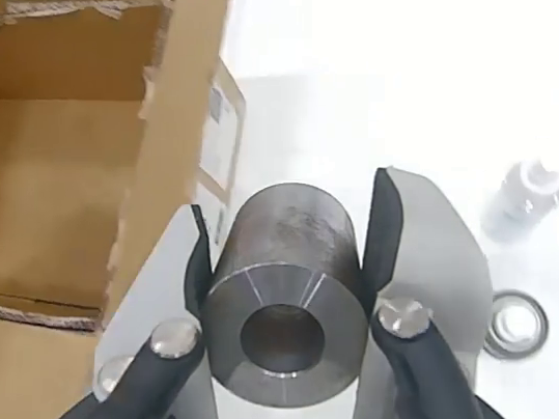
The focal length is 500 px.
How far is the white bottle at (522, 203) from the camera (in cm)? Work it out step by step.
True size: about 3.5 cm
Endpoints: (498, 189), (544, 217)
Size in the image = sqrt((544 - 498)^2 + (217 - 189)^2) = 54 px
Depth = focal length * true size / size in the image = 500 * 3.5 / 54 = 32.4 cm
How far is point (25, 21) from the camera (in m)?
0.40
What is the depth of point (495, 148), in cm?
42.4
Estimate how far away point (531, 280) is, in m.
0.39
